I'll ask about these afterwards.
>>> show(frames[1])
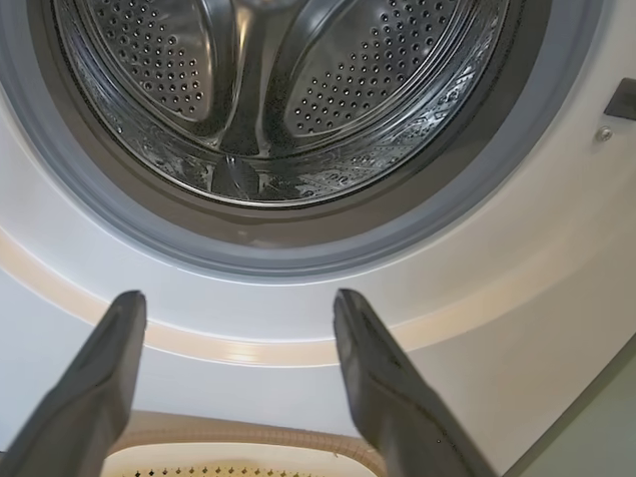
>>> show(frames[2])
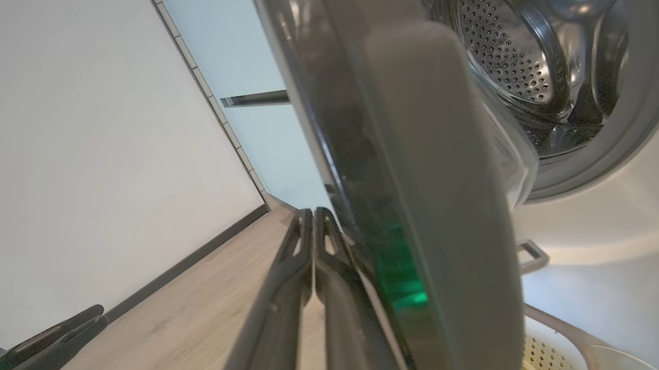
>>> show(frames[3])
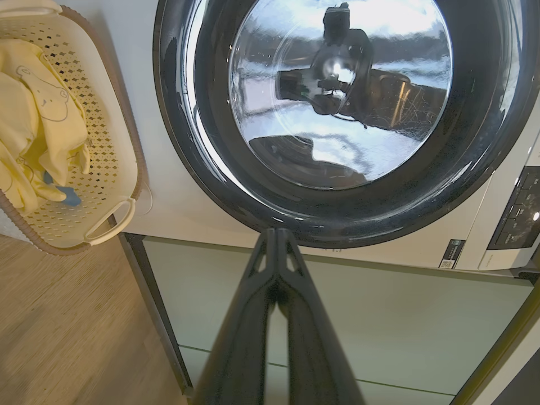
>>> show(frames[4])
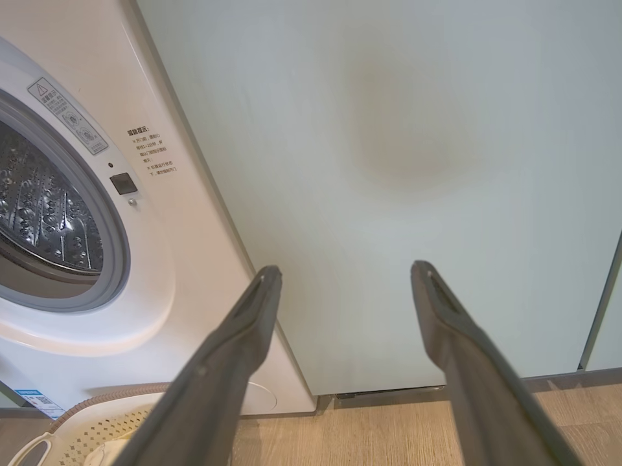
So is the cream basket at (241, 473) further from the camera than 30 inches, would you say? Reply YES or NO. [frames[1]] NO.
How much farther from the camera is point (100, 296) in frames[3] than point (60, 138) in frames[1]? 13.3 inches.
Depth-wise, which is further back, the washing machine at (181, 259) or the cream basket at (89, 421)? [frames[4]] The cream basket.
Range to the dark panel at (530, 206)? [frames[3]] Roughly 15.2 inches.
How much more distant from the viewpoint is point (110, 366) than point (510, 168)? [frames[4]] Roughly 10.4 inches.
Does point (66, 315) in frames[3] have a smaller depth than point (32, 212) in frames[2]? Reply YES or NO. YES.
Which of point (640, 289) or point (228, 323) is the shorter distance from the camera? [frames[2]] Point (640, 289).
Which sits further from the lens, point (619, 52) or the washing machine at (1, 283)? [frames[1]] The washing machine at (1, 283).
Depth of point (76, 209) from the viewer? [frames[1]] Roughly 12.1 inches.
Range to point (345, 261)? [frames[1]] Roughly 14.0 inches.
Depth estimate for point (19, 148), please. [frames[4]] Roughly 14.8 inches.
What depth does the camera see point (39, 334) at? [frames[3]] Roughly 18.8 inches.
